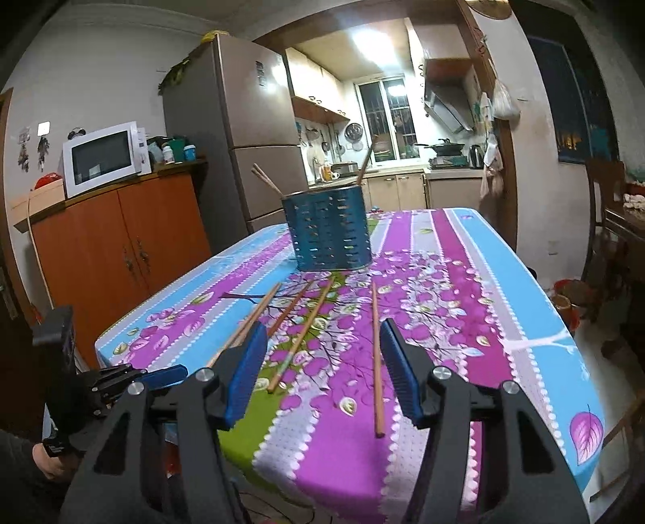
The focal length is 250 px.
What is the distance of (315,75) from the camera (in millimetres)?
2161

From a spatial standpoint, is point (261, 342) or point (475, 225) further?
point (475, 225)

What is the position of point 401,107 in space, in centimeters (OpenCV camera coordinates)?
(115.0, -235.1, 297.0)

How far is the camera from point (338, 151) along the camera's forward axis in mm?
3454

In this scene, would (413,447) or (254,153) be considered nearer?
(413,447)

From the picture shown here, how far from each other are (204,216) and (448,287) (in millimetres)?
1273

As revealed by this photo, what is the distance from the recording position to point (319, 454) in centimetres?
14.0

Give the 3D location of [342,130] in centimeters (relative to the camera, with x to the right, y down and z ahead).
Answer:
(28.0, -203.0, 329.4)

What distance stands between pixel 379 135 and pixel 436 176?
2227 millimetres

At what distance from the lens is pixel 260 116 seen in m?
1.074

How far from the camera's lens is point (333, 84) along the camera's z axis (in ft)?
8.622

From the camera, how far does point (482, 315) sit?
0.235 m

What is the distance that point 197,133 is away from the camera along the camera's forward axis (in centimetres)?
103.6

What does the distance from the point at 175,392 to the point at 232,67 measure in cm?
135.0

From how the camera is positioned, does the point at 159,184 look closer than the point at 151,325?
No

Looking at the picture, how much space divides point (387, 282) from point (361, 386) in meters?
0.193

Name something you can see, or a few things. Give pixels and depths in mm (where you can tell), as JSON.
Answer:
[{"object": "microwave", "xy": [105, 157]}, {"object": "green-tipped chopstick", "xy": [298, 343], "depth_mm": 262}, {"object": "blue perforated utensil holder", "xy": [329, 234], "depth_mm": 409}, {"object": "tall fridge", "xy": [250, 133], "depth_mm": 1030}, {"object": "orange cabinet", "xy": [121, 250], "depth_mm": 724}]

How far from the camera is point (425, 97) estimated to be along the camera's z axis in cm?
211.1
